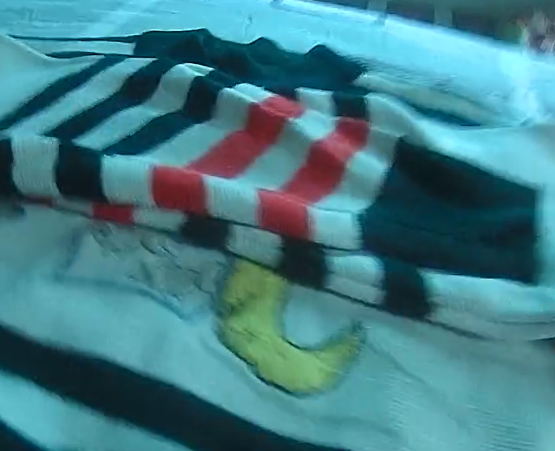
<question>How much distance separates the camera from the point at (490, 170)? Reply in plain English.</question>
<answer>The camera is 27.7 centimetres from the point at (490, 170).</answer>
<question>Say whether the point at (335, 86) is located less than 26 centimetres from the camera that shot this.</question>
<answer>nope</answer>
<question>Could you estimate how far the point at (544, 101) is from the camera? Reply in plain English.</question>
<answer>It's roughly 43.9 centimetres from the lens.</answer>
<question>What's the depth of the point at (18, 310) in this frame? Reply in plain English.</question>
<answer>Its depth is about 18.8 centimetres.</answer>
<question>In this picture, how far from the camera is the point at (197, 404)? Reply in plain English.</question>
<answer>16.8 centimetres or so.</answer>
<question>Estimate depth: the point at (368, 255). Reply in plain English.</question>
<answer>Its depth is about 22.6 centimetres.</answer>
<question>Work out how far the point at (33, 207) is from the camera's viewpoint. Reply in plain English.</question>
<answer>That's 23.7 centimetres.</answer>
